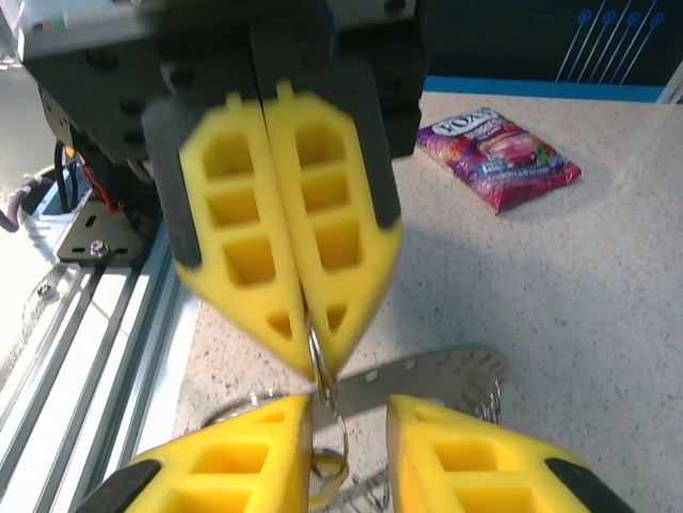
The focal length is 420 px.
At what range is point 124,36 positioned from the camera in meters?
0.095

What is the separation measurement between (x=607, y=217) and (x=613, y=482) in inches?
10.90

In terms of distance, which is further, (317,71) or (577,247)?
(577,247)

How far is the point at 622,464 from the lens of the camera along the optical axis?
269 mm

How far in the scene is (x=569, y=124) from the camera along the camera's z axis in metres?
0.563

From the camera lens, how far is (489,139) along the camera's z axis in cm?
46.9

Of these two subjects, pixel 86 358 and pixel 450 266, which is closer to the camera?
pixel 86 358

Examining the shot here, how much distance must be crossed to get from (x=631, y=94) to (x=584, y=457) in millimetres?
631

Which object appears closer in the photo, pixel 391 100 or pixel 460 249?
pixel 391 100

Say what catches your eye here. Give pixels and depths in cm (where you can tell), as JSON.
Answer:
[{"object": "flat silver blade", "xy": [432, 374]}, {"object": "small thin metal ring", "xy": [317, 354]}, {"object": "candy bag", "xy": [496, 150], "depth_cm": 45.2}]

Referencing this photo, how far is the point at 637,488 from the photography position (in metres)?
0.260

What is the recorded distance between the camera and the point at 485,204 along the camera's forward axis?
1.434ft

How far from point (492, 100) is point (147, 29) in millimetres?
587

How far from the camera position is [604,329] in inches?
13.36

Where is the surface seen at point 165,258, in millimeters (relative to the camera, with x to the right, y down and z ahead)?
(-158, -2, 371)

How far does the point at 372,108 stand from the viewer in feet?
0.318

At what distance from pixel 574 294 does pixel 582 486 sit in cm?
35.0

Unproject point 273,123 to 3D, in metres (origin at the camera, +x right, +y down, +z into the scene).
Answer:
(-0.016, -0.031, 0.094)
